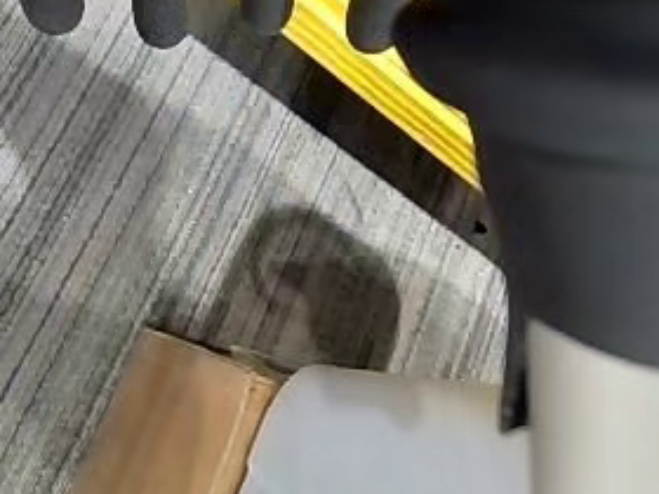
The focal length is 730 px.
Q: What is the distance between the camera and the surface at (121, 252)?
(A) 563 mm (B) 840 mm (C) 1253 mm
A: A
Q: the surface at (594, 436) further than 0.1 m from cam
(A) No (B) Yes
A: A
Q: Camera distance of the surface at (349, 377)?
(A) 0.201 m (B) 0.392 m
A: B
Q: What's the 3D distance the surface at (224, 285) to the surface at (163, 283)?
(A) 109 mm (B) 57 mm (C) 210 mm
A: B
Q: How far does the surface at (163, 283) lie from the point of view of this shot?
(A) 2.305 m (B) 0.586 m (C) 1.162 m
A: B
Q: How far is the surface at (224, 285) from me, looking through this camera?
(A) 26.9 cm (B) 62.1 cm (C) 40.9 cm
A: B
